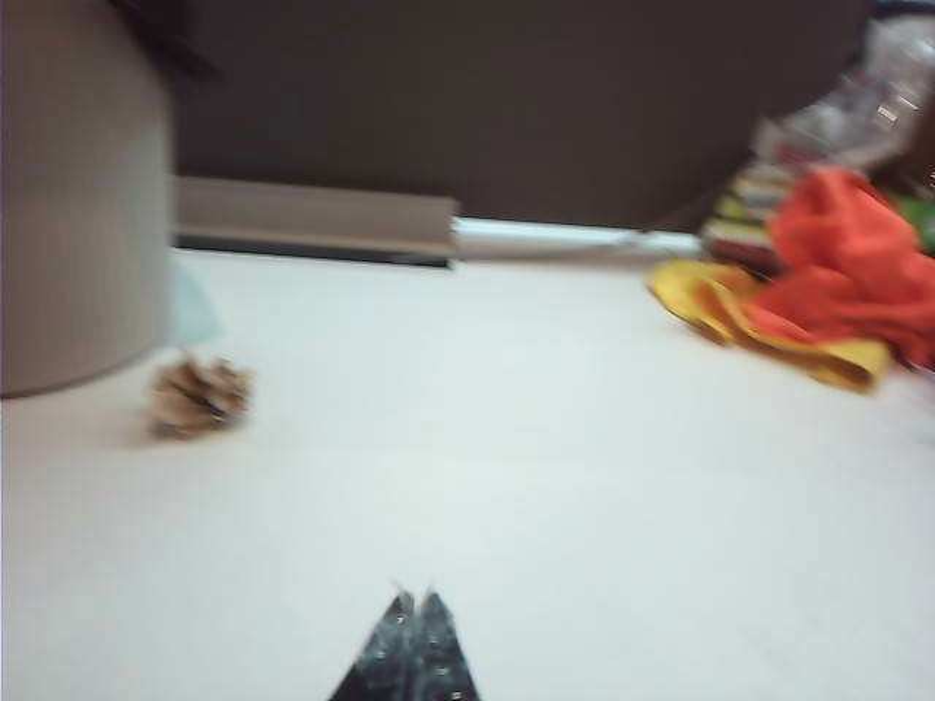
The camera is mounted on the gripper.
Is the can at 65,221 right of the gripper or left of it? Tell me briefly.
=> The can at 65,221 is positioned to the gripper's left.
How far does the TCP still need to travel forward to reach the level of the wad at 196,395? Tell me briefly.
=> The gripper's remaining advance to be level with the wad at 196,395 is 26.9 cm.
depth of the can at 65,221
Tell me briefly.
=> The z-distance from the camera to the can at 65,221 is 40.2 cm.
Operator question: is the wad at 196,395 to the gripper's left in this view?
=> Yes.
